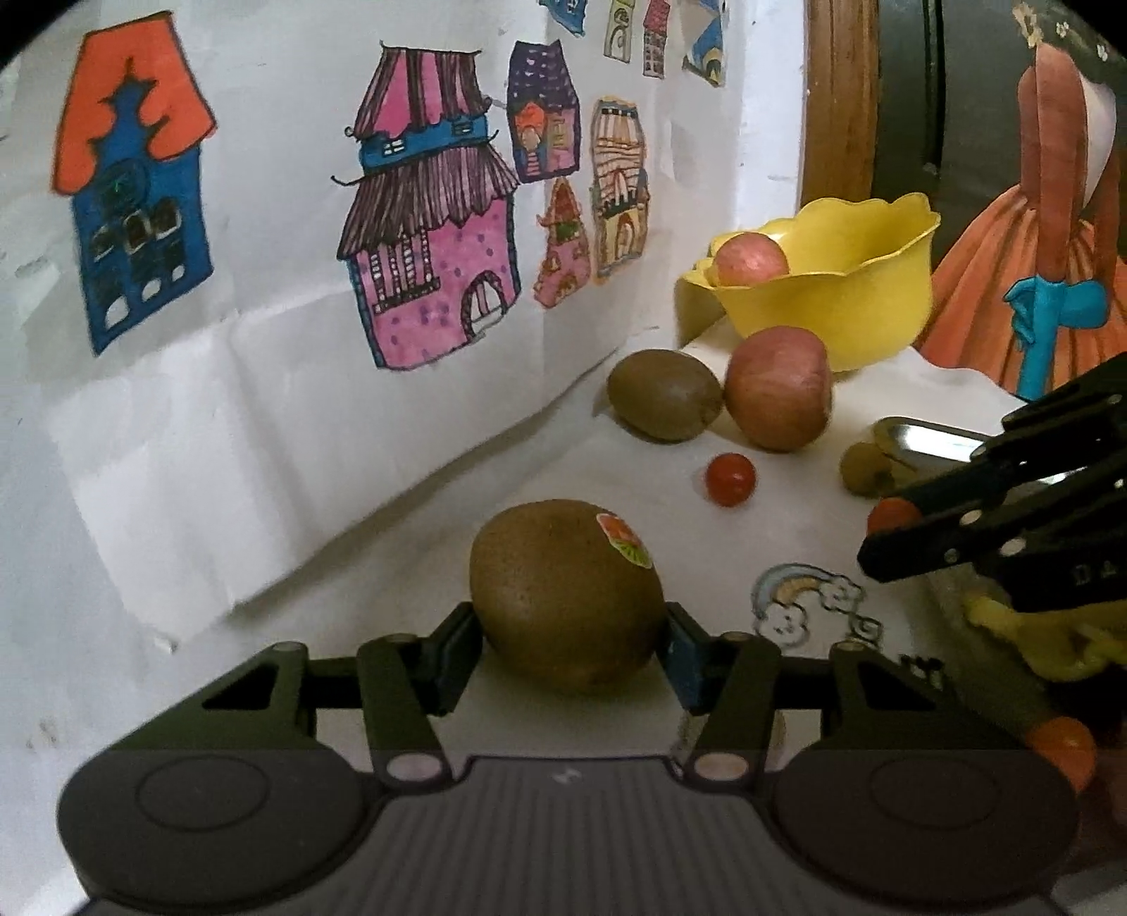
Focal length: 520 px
If the brown kiwi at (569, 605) and the cherry tomato at (730, 478) were moved into a crowded drawer, which would need the smaller clear patch, the brown kiwi or the cherry tomato at (730, 478)?
The cherry tomato.

Should a claim that the brown kiwi takes up more space than the cherry tomato at (730, 478) be corrected?
No.

